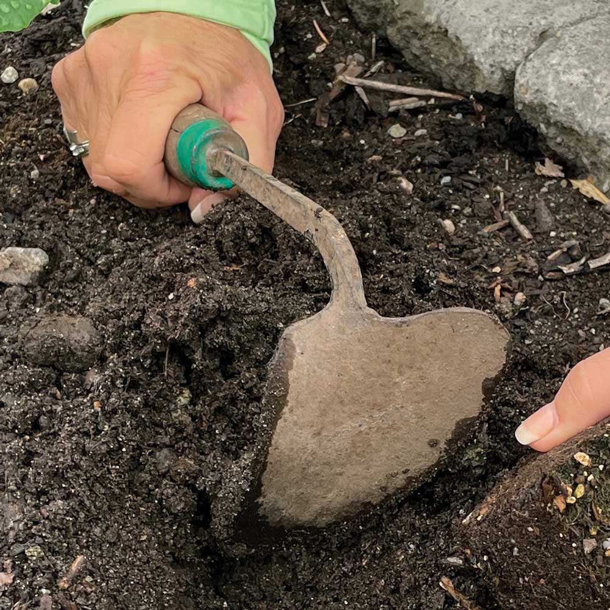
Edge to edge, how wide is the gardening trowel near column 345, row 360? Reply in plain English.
From the image, the width of the gardening trowel near column 345, row 360 is estimated at 95 mm.

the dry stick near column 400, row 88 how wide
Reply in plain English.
A grasp on the dry stick near column 400, row 88 requires a jaw opening of about 4 mm.

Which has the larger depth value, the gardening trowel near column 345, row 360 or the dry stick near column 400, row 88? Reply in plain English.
Looking at the gardening trowel near column 345, row 360 and the dry stick near column 400, row 88, the one further back is the dry stick.

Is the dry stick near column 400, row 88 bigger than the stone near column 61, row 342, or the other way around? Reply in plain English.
Of the dry stick near column 400, row 88 and the stone near column 61, row 342, the one you would call bigger is the dry stick.

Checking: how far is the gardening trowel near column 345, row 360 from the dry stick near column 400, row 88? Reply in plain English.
The gardening trowel near column 345, row 360 and the dry stick near column 400, row 88 sit about 226 mm from each other.

